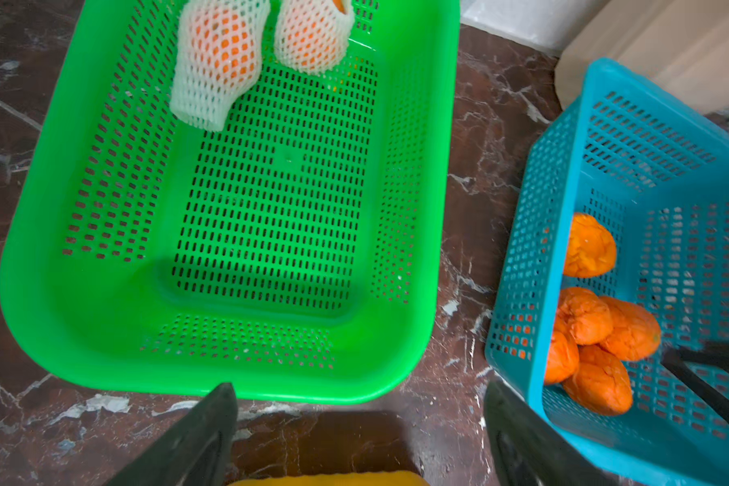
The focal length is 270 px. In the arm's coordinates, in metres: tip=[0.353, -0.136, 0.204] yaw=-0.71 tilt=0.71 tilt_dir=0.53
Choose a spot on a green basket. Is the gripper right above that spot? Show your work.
Green basket: at (35, 252)
Going straight down, the gripper lands at: (313, 338)
Error right in the picture ≈ -0.163 m
Error up in the picture ≈ 0.056 m
Picture right, in the arm's axes = (cos(yaw), sin(yaw)) = (cos(-0.71), sin(-0.71)) = (0.758, -0.652)
Picture up, in the arm's axes = (-sin(yaw), cos(yaw)) = (0.652, 0.758)
Move = error right · picture right + error up · picture up = -0.163 · (0.758, -0.652) + 0.056 · (0.652, 0.758) = (-0.087, 0.149) m
Target = tip + move = (0.353, -0.136) + (-0.087, 0.149) = (0.266, 0.013) m
Distance to move = √((-0.087)² + 0.149²) = 0.173 m
Lined up (within 0.02 m)? 0.173 ≥ 0.02, so no
